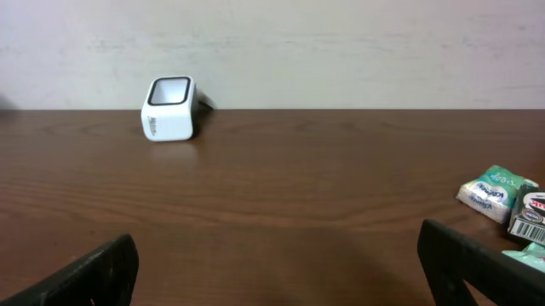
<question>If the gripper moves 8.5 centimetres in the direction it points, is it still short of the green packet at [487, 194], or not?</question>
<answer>Yes</answer>
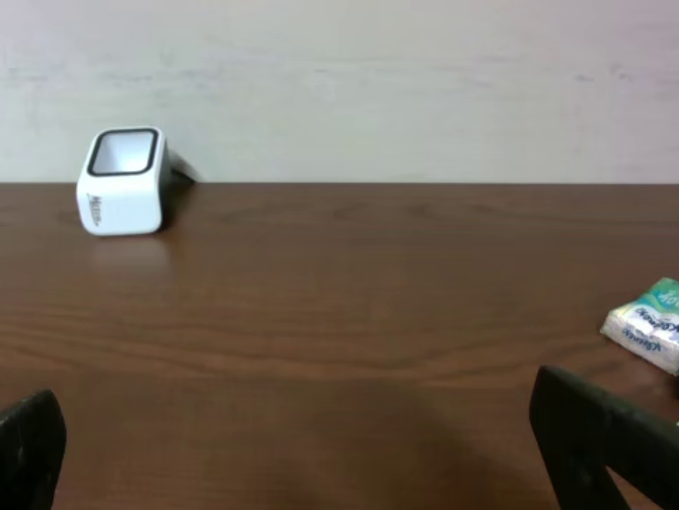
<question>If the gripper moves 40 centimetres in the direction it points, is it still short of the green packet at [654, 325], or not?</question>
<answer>No</answer>
